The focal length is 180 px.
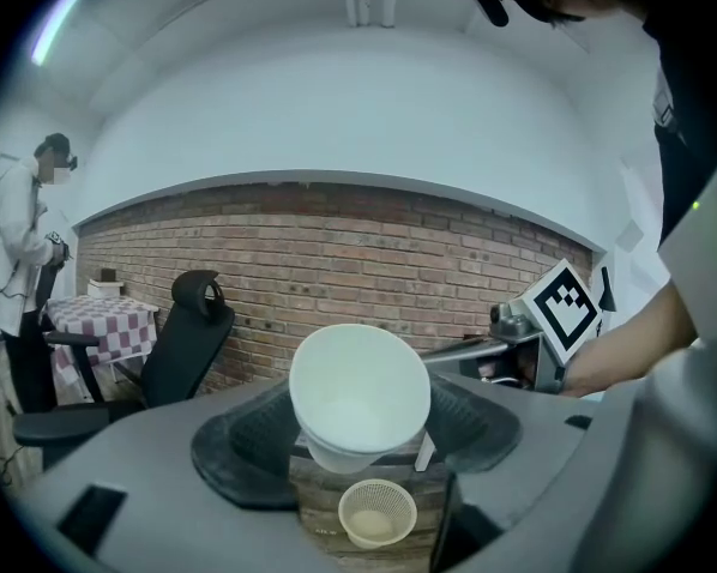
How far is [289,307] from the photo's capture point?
29.66 inches

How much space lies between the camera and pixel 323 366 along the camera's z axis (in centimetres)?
7.8

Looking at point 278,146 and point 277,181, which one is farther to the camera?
point 277,181

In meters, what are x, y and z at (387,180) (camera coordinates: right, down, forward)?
(0.111, -0.406, 0.628)

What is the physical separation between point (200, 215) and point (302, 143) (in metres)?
0.658

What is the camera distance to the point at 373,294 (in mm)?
747

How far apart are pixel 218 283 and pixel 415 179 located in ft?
3.216

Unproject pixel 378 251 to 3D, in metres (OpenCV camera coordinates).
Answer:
(0.082, -0.148, 0.740)

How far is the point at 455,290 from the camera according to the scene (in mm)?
742

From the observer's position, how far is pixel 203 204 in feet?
2.433

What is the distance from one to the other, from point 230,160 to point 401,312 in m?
1.005

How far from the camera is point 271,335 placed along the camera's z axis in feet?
2.490

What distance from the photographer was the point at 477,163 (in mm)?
584

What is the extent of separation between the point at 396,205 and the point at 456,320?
575mm

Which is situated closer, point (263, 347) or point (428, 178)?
point (428, 178)

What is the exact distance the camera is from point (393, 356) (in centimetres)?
9.2

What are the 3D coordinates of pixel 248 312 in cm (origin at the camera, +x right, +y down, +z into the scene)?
(-50.6, 11.8, 75.7)

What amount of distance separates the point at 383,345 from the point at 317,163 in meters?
0.725

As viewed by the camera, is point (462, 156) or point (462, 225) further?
point (462, 225)

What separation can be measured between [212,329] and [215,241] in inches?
20.21

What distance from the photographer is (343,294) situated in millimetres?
749
